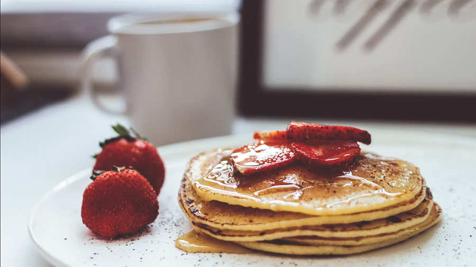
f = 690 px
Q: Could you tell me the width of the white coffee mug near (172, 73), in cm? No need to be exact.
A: About 9 cm.
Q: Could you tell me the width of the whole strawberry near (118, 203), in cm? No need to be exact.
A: About 4 cm.
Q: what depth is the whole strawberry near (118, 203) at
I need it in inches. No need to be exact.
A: The depth is 13 in.
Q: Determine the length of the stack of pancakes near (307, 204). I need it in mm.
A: around 119 mm
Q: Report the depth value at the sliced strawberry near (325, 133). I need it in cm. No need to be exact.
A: Roughly 34 cm.
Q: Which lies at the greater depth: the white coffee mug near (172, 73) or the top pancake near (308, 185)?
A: I think the white coffee mug.
